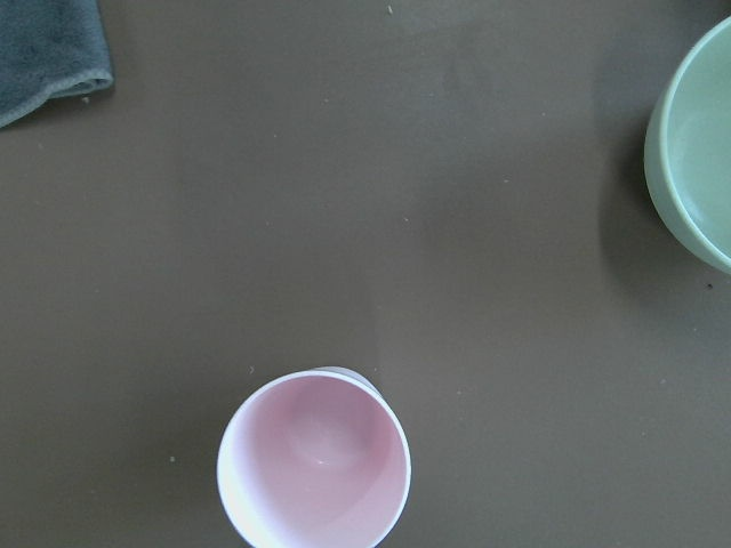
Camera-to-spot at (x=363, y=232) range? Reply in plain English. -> About 29.4 centimetres from the camera.
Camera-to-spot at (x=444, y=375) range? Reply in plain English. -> About 29.0 centimetres from the camera.
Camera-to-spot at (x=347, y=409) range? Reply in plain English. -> About 29.0 centimetres from the camera.
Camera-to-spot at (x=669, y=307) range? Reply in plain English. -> About 28.7 centimetres from the camera.
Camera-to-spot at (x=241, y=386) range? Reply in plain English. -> About 29.3 centimetres from the camera.
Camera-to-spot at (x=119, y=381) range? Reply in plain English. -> About 29.5 centimetres from the camera.
